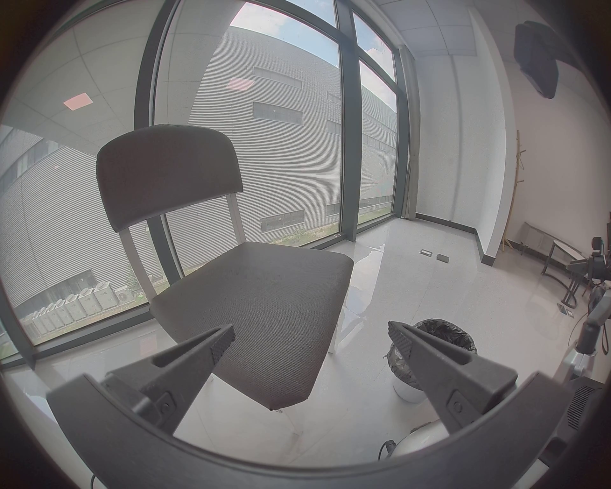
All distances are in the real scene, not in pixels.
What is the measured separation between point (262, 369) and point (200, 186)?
1.378 feet

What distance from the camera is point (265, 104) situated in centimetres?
82.1

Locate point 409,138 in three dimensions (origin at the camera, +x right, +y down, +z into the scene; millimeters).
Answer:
(1583, -1615, 1978)

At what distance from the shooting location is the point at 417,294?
873 mm

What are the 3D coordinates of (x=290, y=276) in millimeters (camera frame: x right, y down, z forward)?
(-32, 67, 346)

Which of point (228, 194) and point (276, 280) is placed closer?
point (276, 280)

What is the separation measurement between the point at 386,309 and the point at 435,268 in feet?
2.365

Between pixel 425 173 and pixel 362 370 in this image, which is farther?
pixel 425 173

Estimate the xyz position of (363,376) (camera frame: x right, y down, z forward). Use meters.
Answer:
(0.216, 0.485, 0.489)

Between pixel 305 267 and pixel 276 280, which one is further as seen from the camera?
pixel 305 267

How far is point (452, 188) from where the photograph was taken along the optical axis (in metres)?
1.957

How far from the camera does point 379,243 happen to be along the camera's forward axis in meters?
1.578

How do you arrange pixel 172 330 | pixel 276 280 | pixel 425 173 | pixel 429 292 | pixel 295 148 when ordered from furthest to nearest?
pixel 425 173, pixel 295 148, pixel 429 292, pixel 276 280, pixel 172 330

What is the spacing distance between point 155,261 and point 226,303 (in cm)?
73.5

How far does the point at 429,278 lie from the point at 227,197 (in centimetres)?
133.1

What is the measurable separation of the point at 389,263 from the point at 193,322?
1.309 m

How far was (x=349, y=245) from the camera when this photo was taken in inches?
60.58

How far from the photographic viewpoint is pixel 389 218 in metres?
2.371

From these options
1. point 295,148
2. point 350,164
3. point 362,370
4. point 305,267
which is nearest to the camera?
point 305,267

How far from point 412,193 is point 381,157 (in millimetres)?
870

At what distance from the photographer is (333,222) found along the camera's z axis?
1.610 meters

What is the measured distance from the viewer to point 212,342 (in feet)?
0.233

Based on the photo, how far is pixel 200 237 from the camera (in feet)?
2.727
